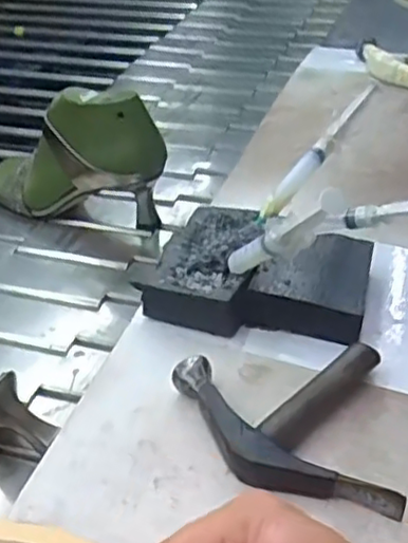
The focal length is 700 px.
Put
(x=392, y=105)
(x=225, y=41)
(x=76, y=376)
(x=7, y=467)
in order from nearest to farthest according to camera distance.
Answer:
1. (x=7, y=467)
2. (x=76, y=376)
3. (x=392, y=105)
4. (x=225, y=41)

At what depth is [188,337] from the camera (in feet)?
1.728

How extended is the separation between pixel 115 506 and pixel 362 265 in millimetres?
272

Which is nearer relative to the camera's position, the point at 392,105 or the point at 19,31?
the point at 392,105

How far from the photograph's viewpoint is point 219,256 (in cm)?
55.9

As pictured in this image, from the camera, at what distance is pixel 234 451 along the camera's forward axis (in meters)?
0.411

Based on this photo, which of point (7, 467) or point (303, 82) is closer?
point (7, 467)

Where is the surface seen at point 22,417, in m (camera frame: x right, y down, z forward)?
(-0.130, 0.105, 0.499)

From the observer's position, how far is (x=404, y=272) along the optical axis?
1.912 feet

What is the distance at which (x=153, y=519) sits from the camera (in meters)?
0.399

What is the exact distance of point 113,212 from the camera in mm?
815

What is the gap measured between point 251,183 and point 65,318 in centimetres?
25.3

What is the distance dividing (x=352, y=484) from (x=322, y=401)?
0.229ft

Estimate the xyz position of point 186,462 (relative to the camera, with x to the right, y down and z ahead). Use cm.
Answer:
(-1.1, 11.9, 42.7)

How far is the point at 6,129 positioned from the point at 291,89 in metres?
0.390

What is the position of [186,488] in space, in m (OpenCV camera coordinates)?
(-0.011, 0.132, 0.414)

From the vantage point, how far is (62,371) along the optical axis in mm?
584

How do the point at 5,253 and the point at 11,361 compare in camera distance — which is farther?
the point at 5,253

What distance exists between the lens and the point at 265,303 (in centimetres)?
51.6

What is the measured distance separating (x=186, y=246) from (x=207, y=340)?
0.089 meters

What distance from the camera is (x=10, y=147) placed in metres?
0.953

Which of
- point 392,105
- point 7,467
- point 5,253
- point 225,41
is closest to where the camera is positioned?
point 7,467

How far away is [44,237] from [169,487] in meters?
0.421
